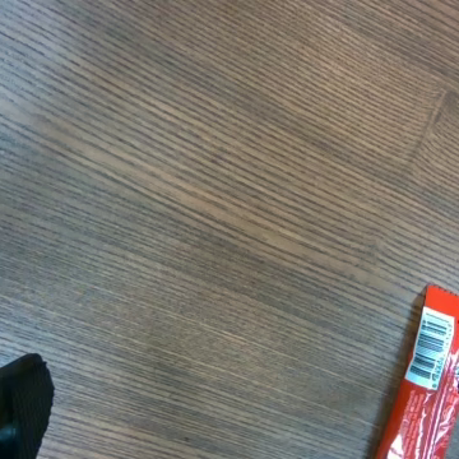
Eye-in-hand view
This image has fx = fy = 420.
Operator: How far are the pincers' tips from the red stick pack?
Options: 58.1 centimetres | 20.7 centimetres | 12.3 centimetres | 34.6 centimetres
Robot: 12.3 centimetres
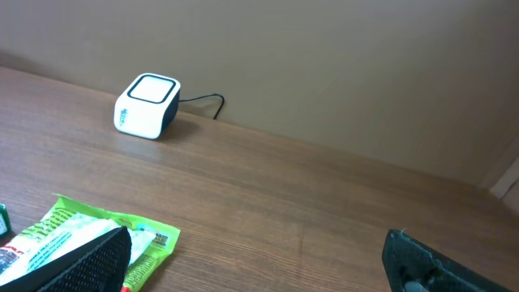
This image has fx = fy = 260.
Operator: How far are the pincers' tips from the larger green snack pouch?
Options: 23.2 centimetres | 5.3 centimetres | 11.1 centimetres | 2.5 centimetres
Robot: 23.2 centimetres
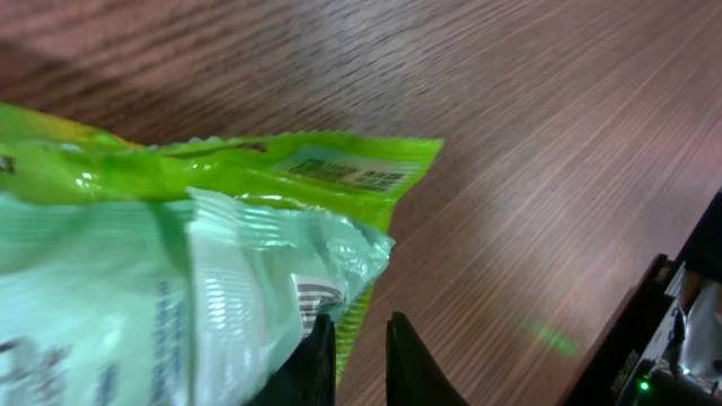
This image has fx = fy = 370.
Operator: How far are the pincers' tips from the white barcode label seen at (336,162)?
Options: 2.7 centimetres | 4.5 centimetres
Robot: 4.5 centimetres
